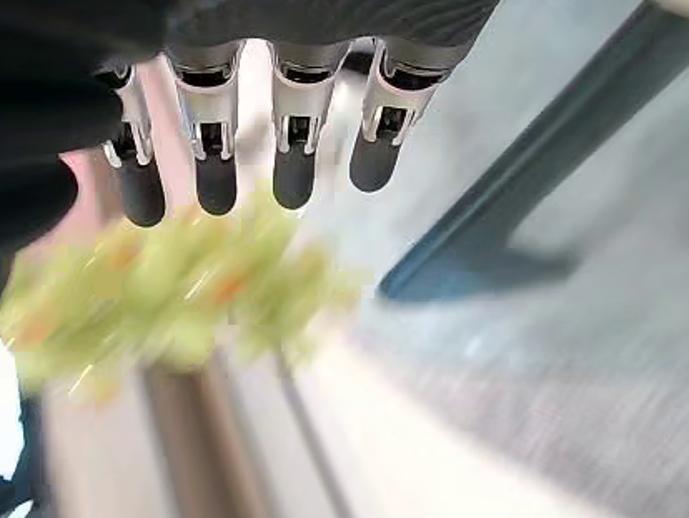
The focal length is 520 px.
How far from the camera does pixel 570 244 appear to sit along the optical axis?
587 mm

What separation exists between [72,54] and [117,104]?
0.01 metres

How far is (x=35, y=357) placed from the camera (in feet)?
0.58

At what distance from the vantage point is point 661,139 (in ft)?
1.68

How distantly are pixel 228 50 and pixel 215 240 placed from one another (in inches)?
4.61

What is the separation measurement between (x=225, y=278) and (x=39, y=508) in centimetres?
14.9

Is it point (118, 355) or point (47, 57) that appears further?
point (118, 355)

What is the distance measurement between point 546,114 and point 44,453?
1.820 feet

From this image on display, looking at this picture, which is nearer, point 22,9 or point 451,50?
point 22,9

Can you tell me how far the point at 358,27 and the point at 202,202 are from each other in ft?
0.33

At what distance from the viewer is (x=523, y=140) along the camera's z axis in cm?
61.7

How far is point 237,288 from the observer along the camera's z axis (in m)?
0.21

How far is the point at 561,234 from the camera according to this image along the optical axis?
0.59 metres

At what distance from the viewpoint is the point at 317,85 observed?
123 mm

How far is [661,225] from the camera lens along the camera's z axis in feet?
1.70

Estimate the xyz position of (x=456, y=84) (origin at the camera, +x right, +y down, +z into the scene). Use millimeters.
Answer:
(128, -202, 687)

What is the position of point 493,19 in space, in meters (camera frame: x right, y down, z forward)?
(0.154, -0.252, 0.637)

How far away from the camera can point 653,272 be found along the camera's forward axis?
1.722ft

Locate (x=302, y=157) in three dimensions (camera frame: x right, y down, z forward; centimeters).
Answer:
(-1.2, -2.8, 15.4)

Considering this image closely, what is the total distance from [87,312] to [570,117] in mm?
519

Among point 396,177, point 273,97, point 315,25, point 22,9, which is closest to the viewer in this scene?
point 22,9

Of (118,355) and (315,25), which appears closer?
(315,25)

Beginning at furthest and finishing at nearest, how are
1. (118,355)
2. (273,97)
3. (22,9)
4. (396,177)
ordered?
(396,177) → (118,355) → (273,97) → (22,9)
